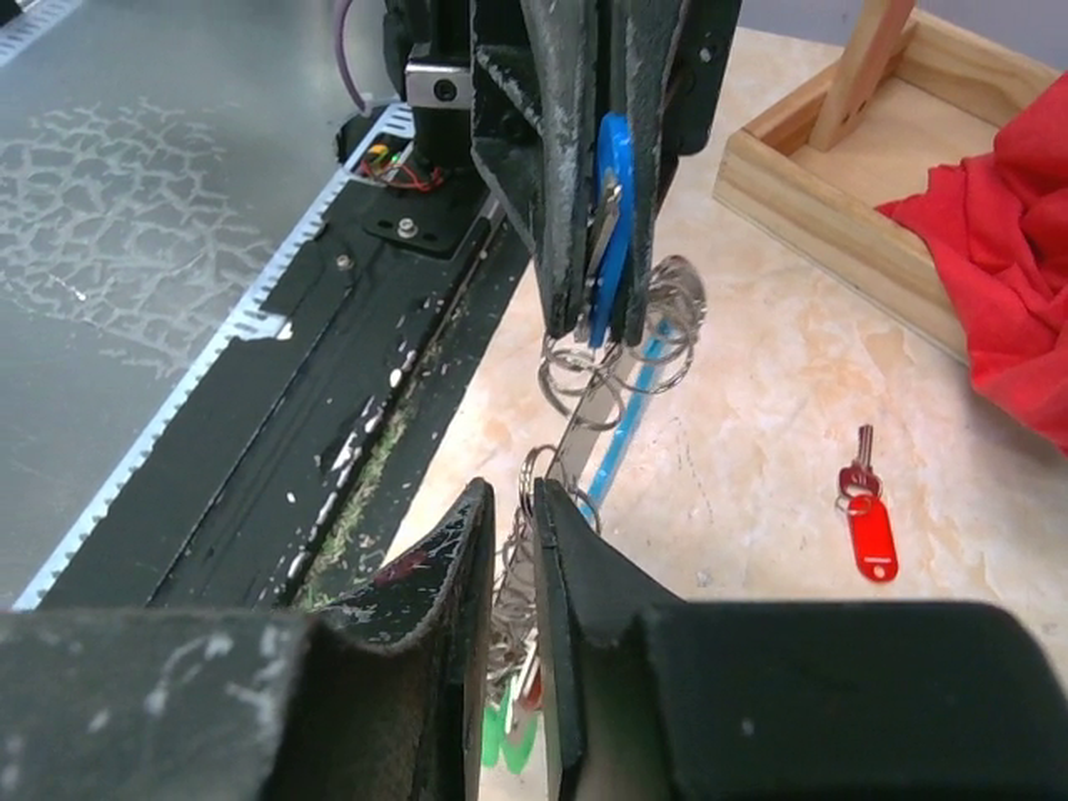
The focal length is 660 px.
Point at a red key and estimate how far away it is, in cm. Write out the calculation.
Location: (870, 521)
Endpoints: (863, 494), (880, 581)
Apparent size = √((880 − 863)² + (581 − 494)²) = 89 px
True size ≈ 4.8 cm
Depth = focal length × true size ÷ apparent size = 660 × 4.8 ÷ 89 = 35.6 cm
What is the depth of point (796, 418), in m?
0.394
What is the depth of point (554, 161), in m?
0.108
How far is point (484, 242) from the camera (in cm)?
47.5
